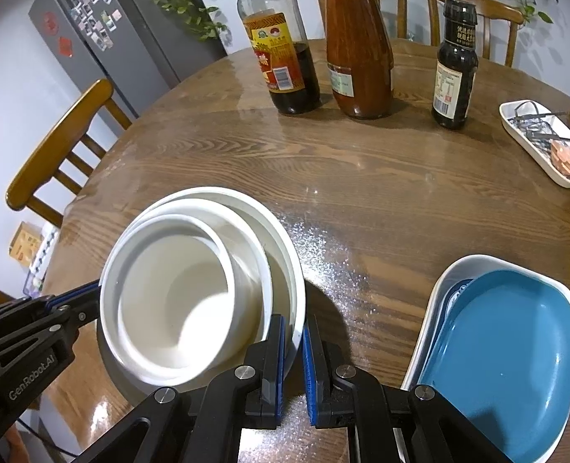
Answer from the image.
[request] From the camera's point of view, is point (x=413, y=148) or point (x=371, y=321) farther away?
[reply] point (x=413, y=148)
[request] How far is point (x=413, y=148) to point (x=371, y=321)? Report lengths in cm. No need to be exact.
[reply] 18
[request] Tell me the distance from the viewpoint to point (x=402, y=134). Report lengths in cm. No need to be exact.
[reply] 24
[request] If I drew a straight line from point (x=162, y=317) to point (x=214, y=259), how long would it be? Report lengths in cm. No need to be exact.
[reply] 5
